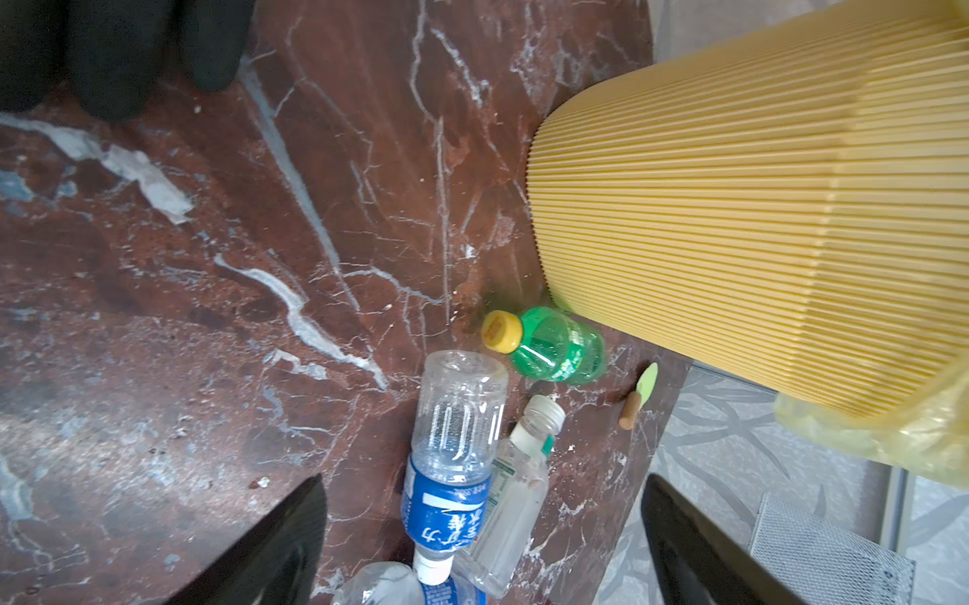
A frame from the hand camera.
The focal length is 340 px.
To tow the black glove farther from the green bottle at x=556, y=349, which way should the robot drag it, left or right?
Left.
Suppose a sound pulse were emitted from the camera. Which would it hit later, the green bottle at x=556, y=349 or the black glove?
The green bottle.
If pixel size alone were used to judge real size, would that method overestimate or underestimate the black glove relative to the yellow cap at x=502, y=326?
Overestimate.
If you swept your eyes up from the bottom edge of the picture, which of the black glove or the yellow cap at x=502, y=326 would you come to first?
The yellow cap.
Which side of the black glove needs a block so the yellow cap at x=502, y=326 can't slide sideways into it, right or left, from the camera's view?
Right.
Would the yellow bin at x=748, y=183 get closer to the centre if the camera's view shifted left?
No.
